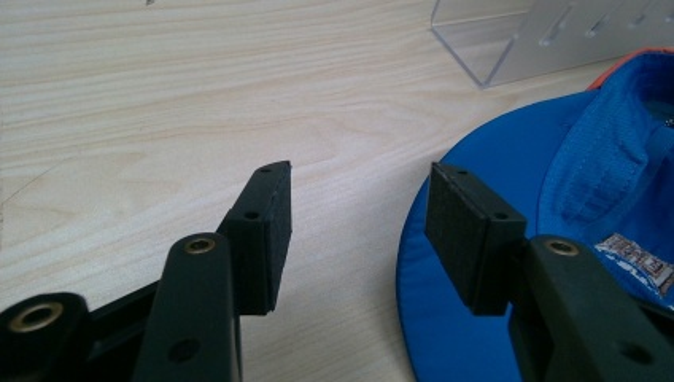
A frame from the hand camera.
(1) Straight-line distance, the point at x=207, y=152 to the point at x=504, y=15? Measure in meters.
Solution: 0.242
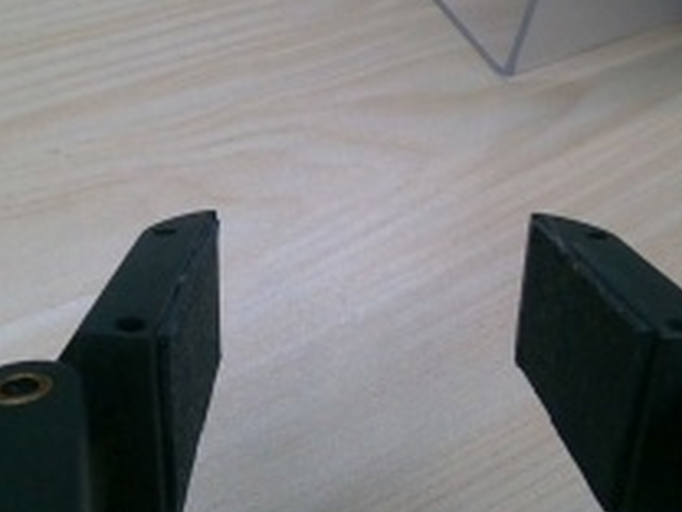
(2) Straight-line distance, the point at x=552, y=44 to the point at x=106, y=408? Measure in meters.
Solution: 0.175
